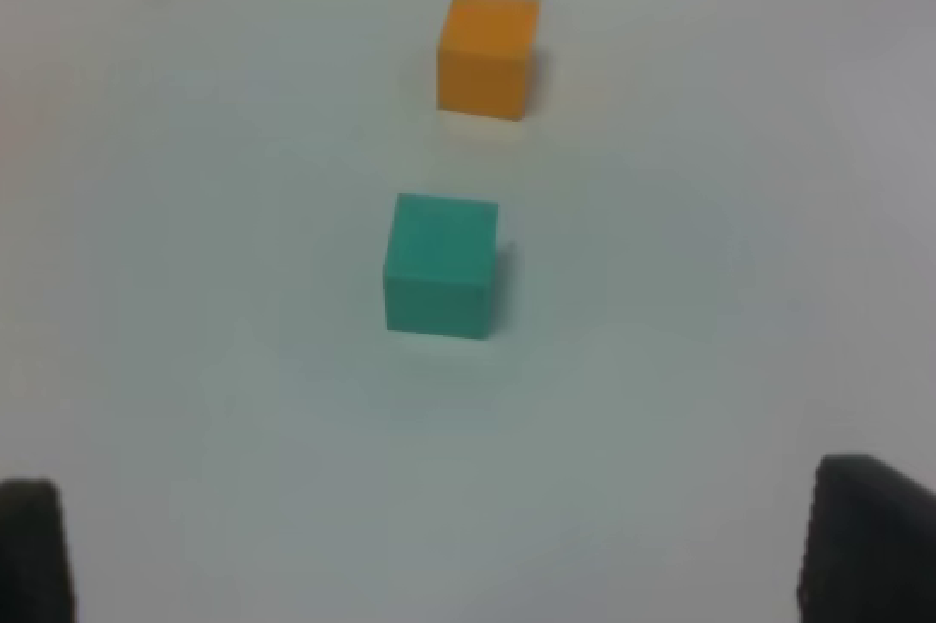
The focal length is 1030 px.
Q: Of the two, the green block @ (442,267) and the orange block @ (490,52), which one is farther back?
A: The orange block.
Q: Test: the green block @ (442,267) width greater than 3 centimeters?
A: Yes.
